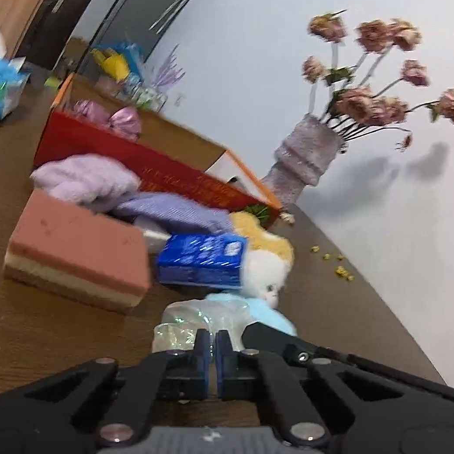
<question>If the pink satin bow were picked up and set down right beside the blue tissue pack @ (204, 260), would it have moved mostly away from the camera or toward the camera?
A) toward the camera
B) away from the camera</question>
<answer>A</answer>
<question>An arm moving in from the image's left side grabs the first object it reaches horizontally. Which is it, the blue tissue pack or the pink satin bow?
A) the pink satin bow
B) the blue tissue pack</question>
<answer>A</answer>
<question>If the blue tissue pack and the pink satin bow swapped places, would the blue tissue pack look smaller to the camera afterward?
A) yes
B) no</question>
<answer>A</answer>
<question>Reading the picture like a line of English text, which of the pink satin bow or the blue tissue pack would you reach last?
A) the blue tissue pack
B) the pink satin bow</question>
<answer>A</answer>
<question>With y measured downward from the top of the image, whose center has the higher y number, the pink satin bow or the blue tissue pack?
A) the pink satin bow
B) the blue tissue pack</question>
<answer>B</answer>
